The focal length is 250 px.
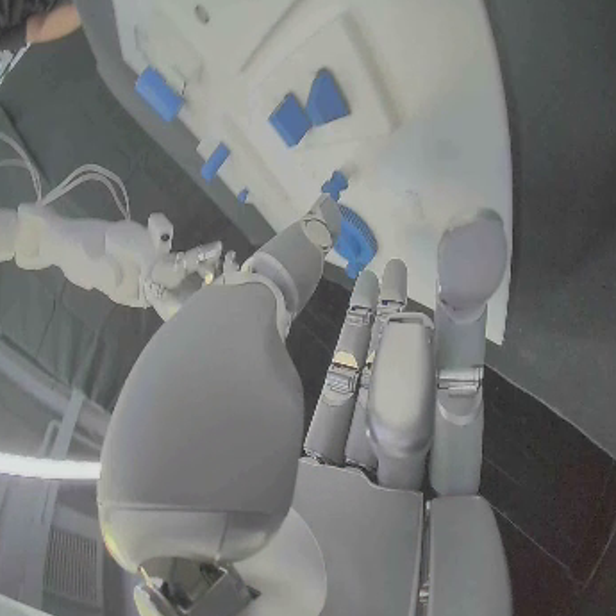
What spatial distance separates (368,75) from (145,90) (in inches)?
11.48

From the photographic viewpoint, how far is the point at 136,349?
1115mm

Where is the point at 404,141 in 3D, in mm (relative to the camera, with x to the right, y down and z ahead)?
(52, -71, 113)

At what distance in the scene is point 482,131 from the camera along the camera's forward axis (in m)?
0.077

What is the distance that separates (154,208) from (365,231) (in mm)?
1223

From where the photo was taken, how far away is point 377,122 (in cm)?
10.9

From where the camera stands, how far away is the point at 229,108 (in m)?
0.199

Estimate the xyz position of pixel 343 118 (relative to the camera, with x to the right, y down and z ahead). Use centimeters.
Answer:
(2.1, -8.6, 12.2)

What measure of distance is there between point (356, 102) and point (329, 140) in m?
0.039

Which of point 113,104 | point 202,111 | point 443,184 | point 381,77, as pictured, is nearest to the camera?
point 381,77

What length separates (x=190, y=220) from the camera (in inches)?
42.71

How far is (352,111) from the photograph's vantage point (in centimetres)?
11.4

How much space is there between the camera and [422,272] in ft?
0.613

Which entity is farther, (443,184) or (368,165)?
(368,165)

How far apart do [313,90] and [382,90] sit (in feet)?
0.116

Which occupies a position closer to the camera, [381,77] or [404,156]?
[381,77]

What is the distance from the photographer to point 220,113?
0.219 metres

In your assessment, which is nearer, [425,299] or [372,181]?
[372,181]

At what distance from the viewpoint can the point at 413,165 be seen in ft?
0.396

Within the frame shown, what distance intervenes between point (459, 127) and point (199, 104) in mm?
276

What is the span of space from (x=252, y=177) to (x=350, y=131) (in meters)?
0.184

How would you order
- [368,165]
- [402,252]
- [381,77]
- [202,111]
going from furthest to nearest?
[202,111] > [402,252] > [368,165] > [381,77]

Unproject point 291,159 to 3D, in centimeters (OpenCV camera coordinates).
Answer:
(-1.3, -10.6, 20.2)
